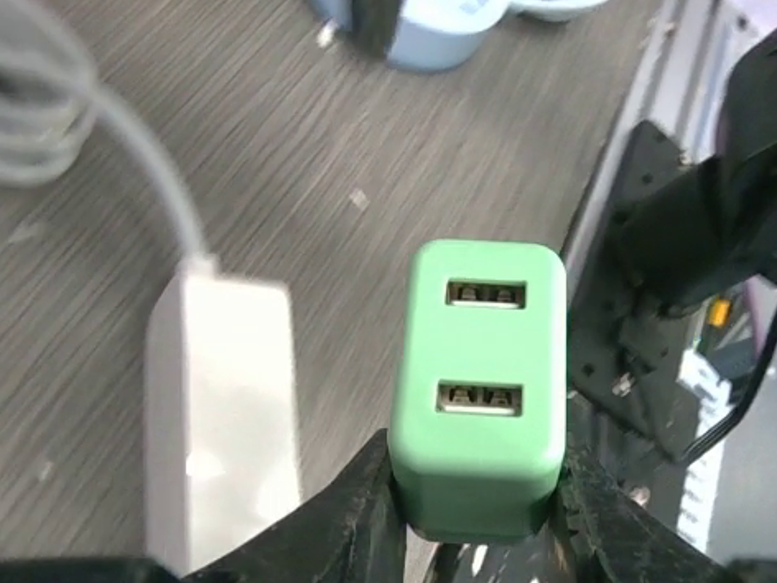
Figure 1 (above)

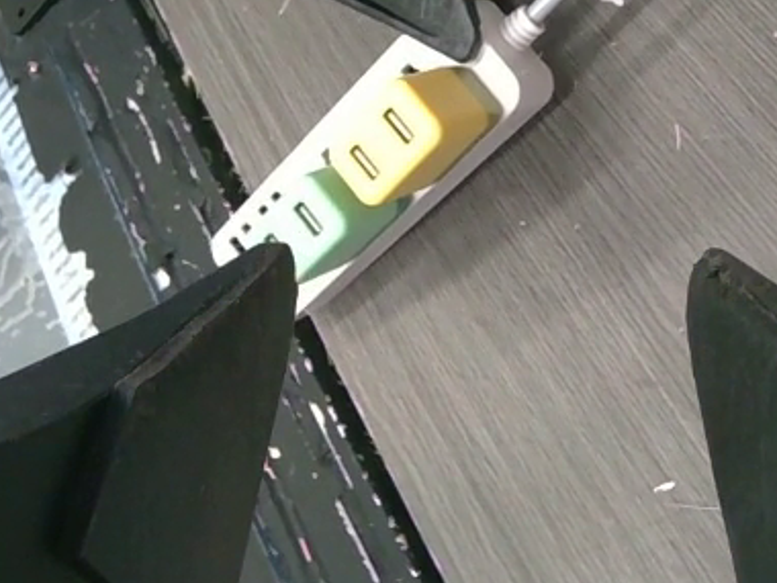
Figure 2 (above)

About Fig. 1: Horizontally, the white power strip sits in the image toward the left.
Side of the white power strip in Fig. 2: right.
